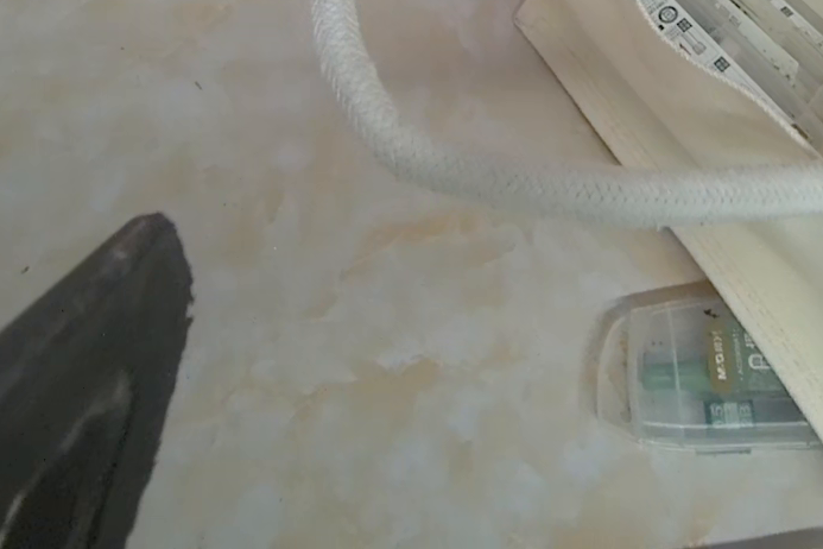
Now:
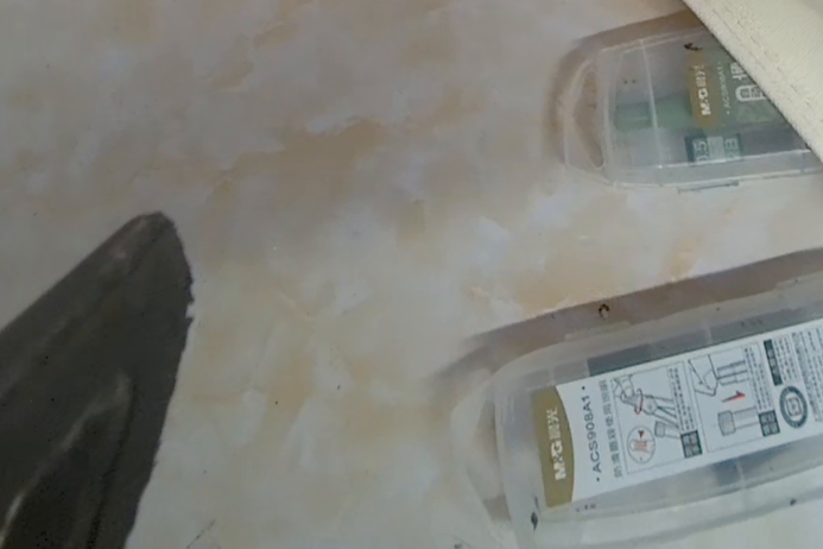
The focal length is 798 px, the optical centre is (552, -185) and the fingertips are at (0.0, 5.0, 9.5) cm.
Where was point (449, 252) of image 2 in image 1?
[492, 496]
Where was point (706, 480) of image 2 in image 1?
out of view
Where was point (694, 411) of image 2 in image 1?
out of view
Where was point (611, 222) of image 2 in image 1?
[636, 481]
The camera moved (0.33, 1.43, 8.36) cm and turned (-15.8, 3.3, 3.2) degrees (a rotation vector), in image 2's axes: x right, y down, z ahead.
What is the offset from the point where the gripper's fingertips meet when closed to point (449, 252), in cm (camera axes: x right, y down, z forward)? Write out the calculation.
Match in image 1: (492, 496)
Lens distortion: small, but non-square pixels can throw off triangulation
Depth ≈ 25.1 cm
Right of the camera ≈ -3.3 cm
Down from the camera ≈ 12.9 cm
From the fingertips = (right, down, depth) - fingertips = (-3.3, 12.9, 25.1) - (0.0, 5.0, 9.5) = (-3.3, 7.9, 15.6) cm
Between the fingers? no
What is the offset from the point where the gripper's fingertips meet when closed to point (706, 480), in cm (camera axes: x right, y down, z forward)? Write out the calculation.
Match in image 1: out of view, so can't triangulate
Depth ≈ 21.2 cm
Right of the camera ≈ 4.1 cm
Down from the camera ≈ 16.6 cm
From the fingertips = (right, down, depth) - fingertips = (4.1, 16.6, 21.2) - (0.0, 5.0, 9.5) = (4.1, 11.6, 11.7) cm
Between the fingers? no
